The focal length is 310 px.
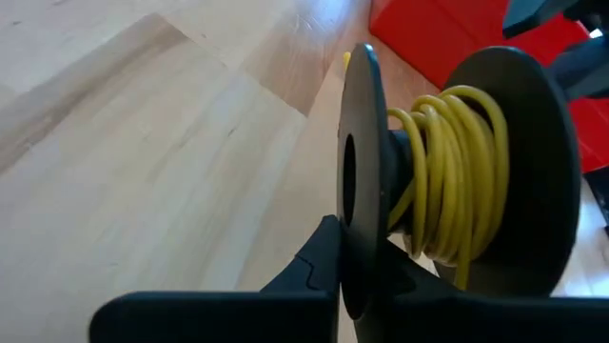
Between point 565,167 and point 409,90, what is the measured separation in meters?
0.227

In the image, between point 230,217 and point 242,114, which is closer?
point 230,217

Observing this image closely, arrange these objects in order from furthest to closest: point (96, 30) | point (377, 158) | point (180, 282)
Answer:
point (96, 30) → point (180, 282) → point (377, 158)

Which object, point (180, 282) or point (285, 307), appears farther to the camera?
point (180, 282)

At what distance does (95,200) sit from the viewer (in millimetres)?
89

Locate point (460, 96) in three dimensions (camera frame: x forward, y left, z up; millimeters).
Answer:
(86, -43, 22)

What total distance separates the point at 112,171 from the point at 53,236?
0.024m

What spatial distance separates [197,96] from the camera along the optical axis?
12.5 centimetres

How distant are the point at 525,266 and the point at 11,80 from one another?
14.7 cm

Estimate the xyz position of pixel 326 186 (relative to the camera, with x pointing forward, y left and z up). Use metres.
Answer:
(0.145, -0.009, -0.005)

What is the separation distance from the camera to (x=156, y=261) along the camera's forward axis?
91 mm

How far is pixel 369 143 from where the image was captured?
0.231 feet

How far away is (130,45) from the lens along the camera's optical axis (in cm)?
11.8

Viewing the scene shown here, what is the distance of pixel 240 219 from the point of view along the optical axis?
113 mm

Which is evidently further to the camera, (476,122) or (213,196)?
(213,196)

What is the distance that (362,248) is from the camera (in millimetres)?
74

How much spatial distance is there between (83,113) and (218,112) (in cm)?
4.7

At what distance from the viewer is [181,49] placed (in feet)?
0.432

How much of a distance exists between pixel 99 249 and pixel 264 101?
91mm

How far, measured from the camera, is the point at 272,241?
11.6cm

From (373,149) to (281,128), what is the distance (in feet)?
0.273

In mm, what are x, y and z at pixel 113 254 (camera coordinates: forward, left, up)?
(86, 54, -23)

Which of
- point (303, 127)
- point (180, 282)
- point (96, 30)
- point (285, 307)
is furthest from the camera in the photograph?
point (303, 127)
